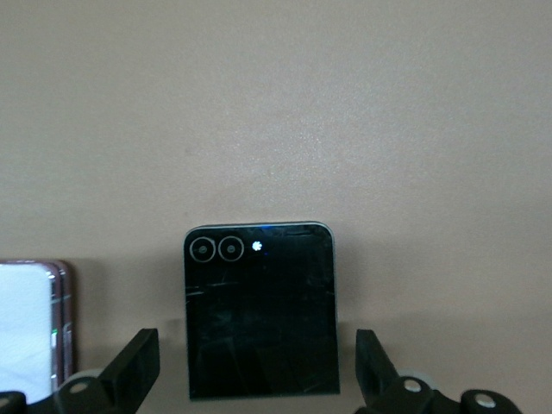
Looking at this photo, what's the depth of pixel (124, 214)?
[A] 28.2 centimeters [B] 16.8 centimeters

B

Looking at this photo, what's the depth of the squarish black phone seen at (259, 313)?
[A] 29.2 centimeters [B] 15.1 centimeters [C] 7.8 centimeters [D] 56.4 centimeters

B

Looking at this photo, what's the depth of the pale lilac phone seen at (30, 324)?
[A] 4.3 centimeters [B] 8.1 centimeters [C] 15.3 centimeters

C

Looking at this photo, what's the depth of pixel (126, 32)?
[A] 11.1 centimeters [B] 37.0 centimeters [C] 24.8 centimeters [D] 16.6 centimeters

D

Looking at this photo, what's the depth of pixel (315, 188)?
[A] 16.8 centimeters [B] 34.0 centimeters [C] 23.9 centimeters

A

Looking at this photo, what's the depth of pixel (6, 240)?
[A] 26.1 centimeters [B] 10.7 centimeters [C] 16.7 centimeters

C

